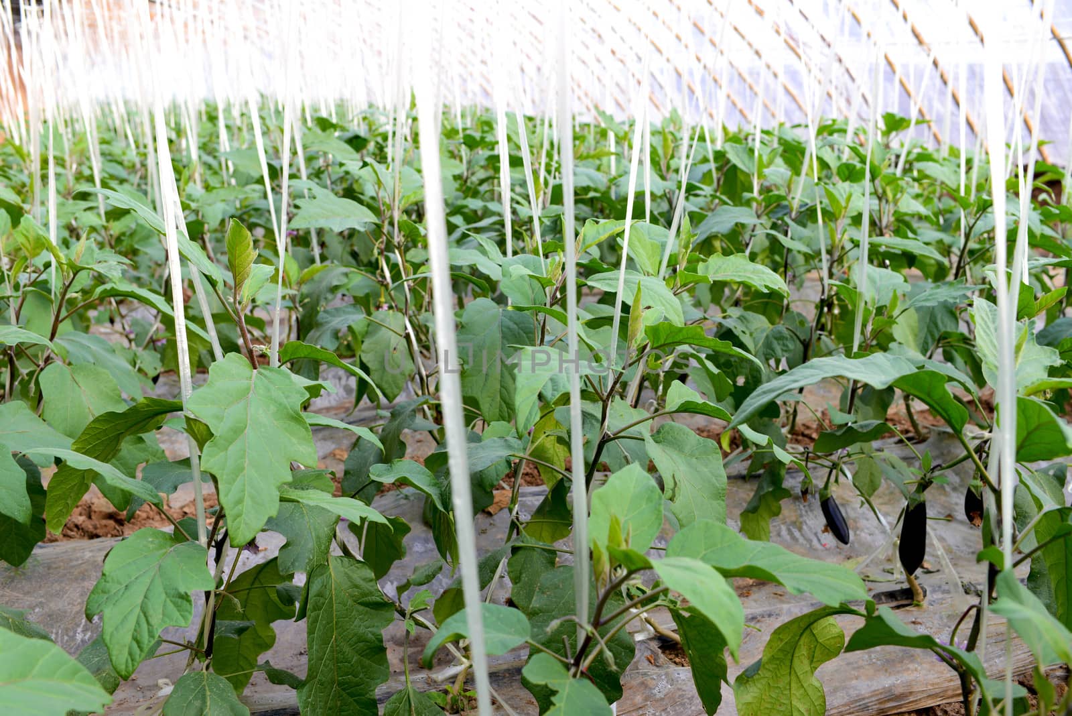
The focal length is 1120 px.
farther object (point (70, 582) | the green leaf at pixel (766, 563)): point (70, 582)
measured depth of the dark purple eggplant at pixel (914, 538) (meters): 1.6
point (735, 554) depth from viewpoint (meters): 1.1
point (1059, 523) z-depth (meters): 1.3
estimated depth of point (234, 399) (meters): 1.3
